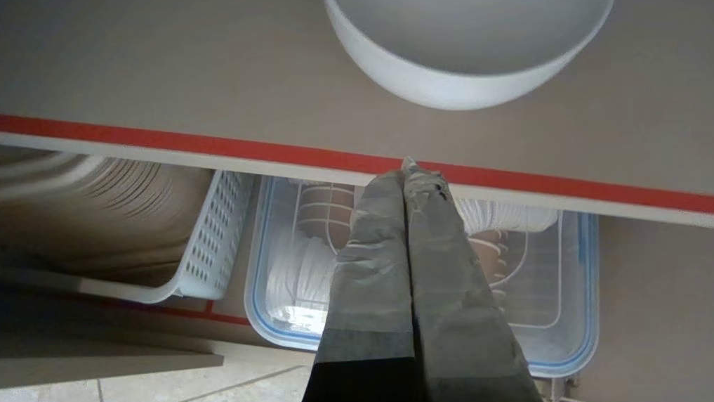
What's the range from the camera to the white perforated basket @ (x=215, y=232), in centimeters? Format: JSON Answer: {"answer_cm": 50.0}
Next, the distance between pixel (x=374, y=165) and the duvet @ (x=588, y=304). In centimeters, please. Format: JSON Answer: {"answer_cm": null}
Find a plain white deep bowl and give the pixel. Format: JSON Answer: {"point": [468, 29]}
